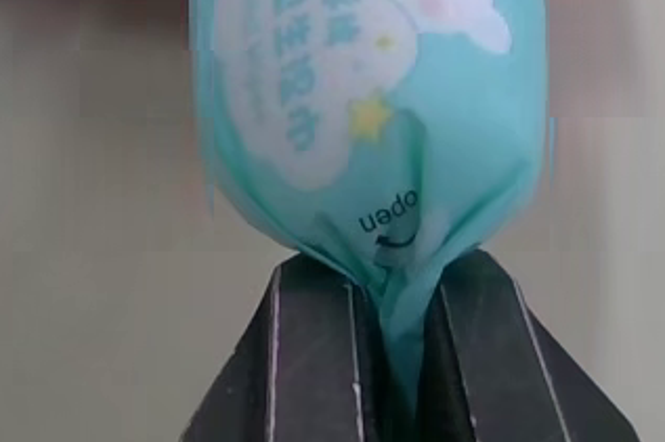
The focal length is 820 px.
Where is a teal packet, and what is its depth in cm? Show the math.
Pixel: (372, 9)
Edge pixels: (200, 123), (544, 113)
Apparent span = √((544 − 200)² + (123 − 113)²) = 344 px
Actual span ≈ 3.6 cm
Depth = focal length × actual span ÷ apparent span = 820 × 3.6 ÷ 344 = 8.6 cm
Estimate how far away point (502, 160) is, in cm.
7.8
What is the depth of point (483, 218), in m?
0.08
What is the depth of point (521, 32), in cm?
8.6
